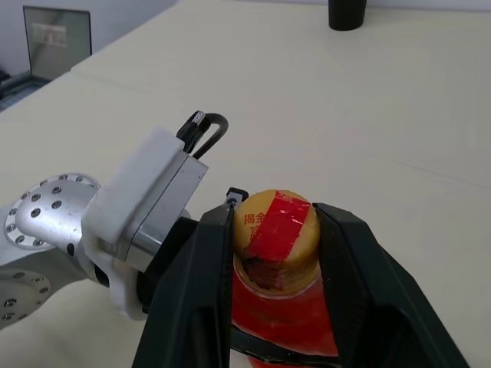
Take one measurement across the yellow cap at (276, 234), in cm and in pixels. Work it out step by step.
True span: about 3.2 cm
Edge pixels: (276, 190), (276, 294)
Apparent span = 294 - 190 = 104 px
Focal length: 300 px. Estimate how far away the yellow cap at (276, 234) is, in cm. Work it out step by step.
Depth = focal length * true span / apparent span = 300 * 3.2 / 104 = 9.2 cm
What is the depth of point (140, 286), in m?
0.161
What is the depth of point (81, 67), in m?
0.632
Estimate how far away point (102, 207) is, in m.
0.108
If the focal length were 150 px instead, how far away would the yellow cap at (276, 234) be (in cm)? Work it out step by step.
Depth = focal length * true span / apparent span = 150 * 3.2 / 104 = 4.6 cm
